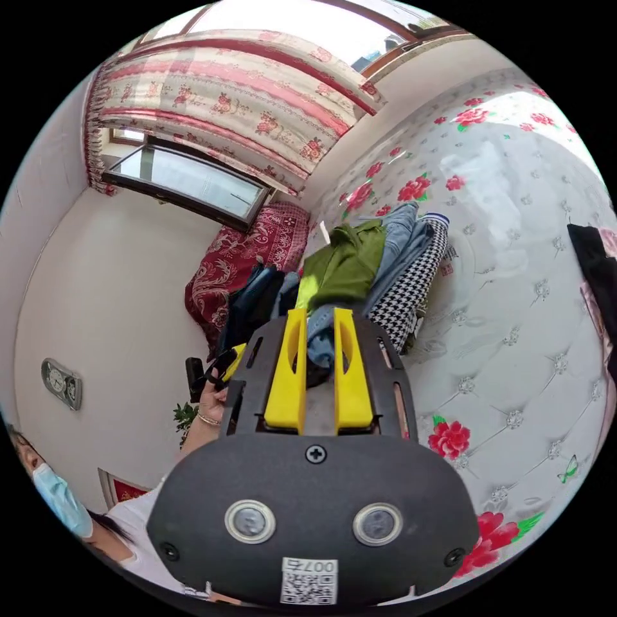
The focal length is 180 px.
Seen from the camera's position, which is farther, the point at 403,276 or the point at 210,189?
the point at 210,189

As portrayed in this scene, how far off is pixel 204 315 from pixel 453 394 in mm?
1189

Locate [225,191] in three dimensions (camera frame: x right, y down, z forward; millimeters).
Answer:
(-666, -979, 1143)

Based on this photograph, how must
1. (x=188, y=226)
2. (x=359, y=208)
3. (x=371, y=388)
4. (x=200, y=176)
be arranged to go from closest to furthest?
(x=371, y=388) < (x=359, y=208) < (x=200, y=176) < (x=188, y=226)

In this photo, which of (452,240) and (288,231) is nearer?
(452,240)

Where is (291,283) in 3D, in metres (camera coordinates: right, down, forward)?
(-0.063, -0.108, 0.598)

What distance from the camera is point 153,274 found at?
3.625 ft

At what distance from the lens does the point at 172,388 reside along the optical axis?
1021 mm

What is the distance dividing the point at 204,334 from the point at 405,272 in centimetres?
139.3

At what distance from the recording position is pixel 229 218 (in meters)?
1.043

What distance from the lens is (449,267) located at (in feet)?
1.137

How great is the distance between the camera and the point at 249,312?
45.4cm

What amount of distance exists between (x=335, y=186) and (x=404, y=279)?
123.5 centimetres

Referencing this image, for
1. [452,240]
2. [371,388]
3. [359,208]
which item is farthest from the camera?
[359,208]

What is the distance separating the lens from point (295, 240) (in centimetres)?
123.6

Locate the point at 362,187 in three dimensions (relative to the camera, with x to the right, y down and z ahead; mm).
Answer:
(290, -714, 840)

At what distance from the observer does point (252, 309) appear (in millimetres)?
460

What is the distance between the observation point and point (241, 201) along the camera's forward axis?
1199mm

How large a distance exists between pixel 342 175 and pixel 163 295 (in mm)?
1620

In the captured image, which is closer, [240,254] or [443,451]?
[443,451]

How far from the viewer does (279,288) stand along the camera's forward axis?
1.796 ft

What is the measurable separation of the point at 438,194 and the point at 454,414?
2.011ft

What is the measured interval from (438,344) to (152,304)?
1.658 m
